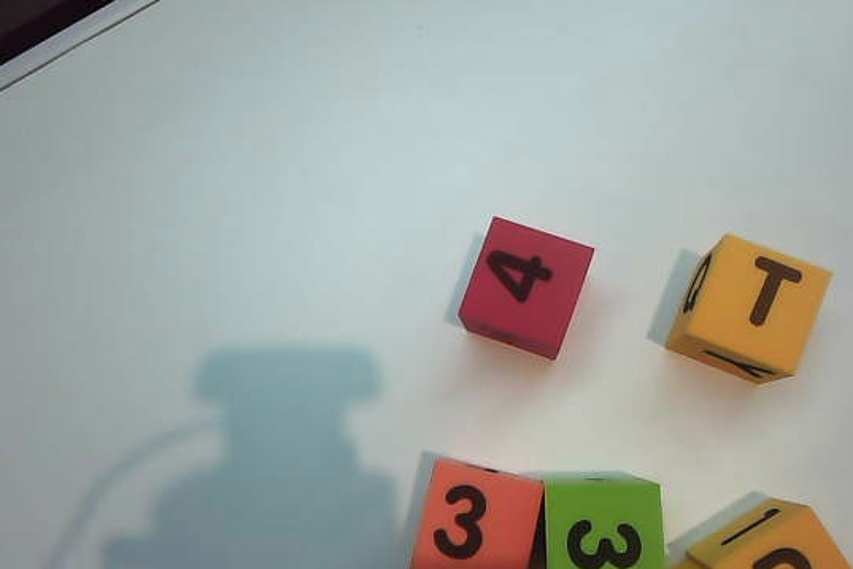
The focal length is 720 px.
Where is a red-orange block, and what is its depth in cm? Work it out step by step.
Location: (480, 510)
Edge pixels: (422, 516), (532, 543)
Apparent size = sqrt((532 - 422)^2 + (543 - 516)^2) = 113 px
Real size: about 5.0 cm
Depth = focal length * real size / apparent size = 720 * 5.0 / 113 = 31.9 cm
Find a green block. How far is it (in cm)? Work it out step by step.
Location: (604, 522)
Edge pixels: (547, 541), (663, 538)
Apparent size = sqrt((663 - 547)^2 + (541 - 538)^2) = 116 px
Real size: about 5.0 cm
Depth = focal length * real size / apparent size = 720 * 5.0 / 116 = 31.0 cm
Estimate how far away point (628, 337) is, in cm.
37.8
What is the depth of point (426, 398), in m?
0.38
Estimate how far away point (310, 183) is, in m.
0.41
